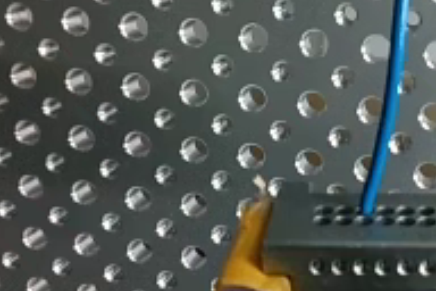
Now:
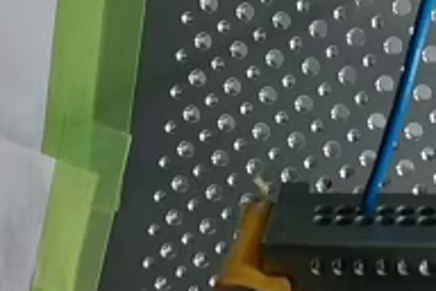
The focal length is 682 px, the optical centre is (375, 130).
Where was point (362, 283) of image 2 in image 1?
moved
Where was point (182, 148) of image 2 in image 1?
out of view
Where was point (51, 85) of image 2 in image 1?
out of view
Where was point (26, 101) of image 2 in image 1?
out of view
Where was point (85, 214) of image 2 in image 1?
out of view
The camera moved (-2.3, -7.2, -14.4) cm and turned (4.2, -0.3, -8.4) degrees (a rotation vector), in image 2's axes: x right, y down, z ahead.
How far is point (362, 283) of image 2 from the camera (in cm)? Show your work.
Same point in image 1: it moved, so can't triangulate
Estimated depth ≈ 11.7 cm
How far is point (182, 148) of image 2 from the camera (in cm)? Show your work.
Same point in image 1: out of view, so can't triangulate
Estimated depth ≈ 37.6 cm
